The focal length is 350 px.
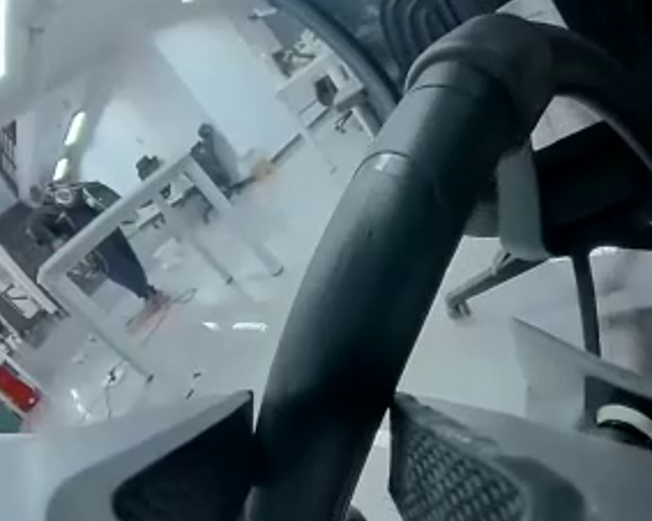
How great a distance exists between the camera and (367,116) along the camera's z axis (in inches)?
25.42

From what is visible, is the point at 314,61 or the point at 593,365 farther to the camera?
the point at 314,61

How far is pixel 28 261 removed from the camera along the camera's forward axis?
188.42 inches

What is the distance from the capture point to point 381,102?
43.5 cm

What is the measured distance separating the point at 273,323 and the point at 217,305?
629mm

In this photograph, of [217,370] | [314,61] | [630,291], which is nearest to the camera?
[630,291]

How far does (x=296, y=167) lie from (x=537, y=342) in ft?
11.116

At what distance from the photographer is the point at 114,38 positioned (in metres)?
3.538

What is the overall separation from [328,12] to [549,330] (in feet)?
2.431

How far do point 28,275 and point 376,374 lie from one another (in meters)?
6.731

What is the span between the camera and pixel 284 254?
190.2cm

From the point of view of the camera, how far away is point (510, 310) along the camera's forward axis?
79.9 cm

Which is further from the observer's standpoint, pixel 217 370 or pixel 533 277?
pixel 217 370

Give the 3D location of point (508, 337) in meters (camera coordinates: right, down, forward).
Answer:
(0.415, 0.182, 0.750)

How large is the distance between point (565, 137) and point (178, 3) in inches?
199.20

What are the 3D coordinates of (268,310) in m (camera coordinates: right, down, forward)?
(-0.250, 0.218, 1.515)

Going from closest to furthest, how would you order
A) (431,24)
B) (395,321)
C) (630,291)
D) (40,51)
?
(395,321) < (431,24) < (630,291) < (40,51)

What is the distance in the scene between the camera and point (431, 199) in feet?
0.371

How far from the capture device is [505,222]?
40.7cm

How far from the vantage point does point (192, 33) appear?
3.766 m

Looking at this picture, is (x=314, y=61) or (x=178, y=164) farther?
(x=314, y=61)

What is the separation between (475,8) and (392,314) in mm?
331

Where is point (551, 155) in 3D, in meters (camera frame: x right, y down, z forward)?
(0.246, -0.109, 0.331)
